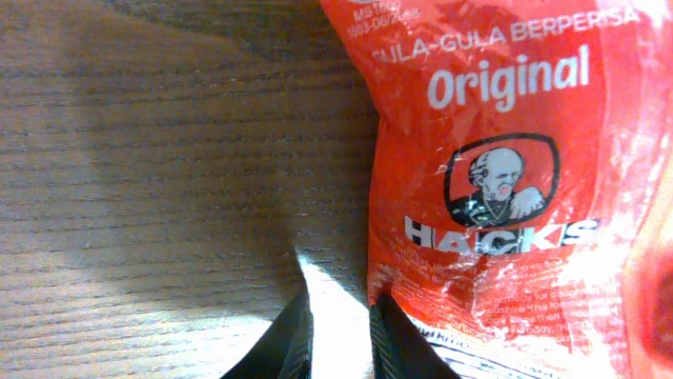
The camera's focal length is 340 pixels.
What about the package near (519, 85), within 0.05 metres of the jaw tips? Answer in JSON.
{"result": false}
